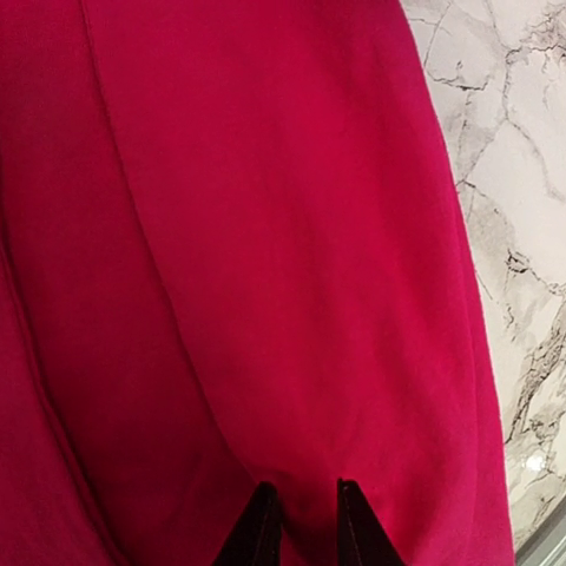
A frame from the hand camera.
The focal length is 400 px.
**Question:** Check whether the red cloth near (196,264) lies right of the TCP. Reply YES or NO.
**Answer:** NO

**Question:** Measure how far the red cloth near (196,264) sits above or below the gripper's centerline in the wrist view. Report lengths in cm.
**Answer:** 5.5 up

**Question:** Estimate depth: the red cloth near (196,264). Report lengths in cm.
**Answer:** 9.0

